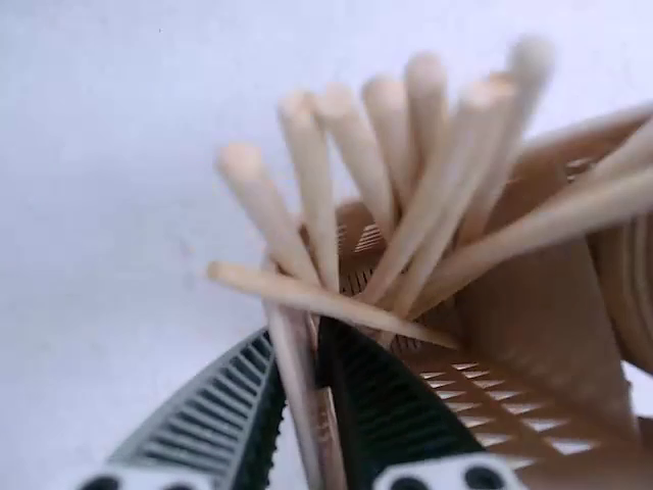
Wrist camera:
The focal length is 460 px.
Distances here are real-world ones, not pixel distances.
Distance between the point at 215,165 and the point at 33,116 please My estimate is 0.102 m.
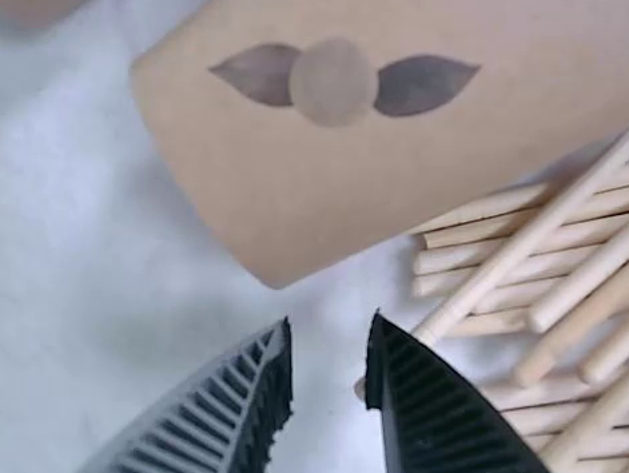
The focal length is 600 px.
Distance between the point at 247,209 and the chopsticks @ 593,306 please My estimate is 0.082 m.
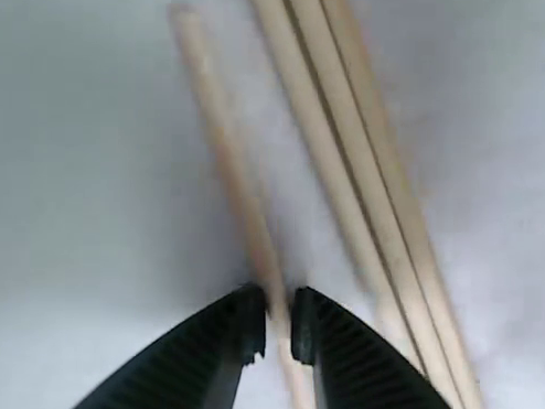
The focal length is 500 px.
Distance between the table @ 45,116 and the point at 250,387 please My estimate is 0.088 m.
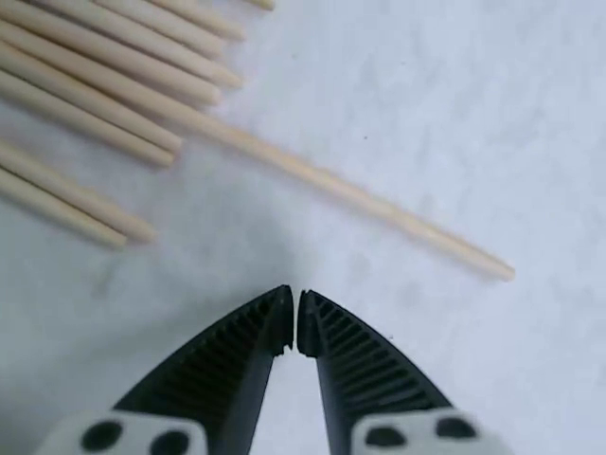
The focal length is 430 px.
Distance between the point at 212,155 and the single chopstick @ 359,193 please My estimate is 0.053 m.
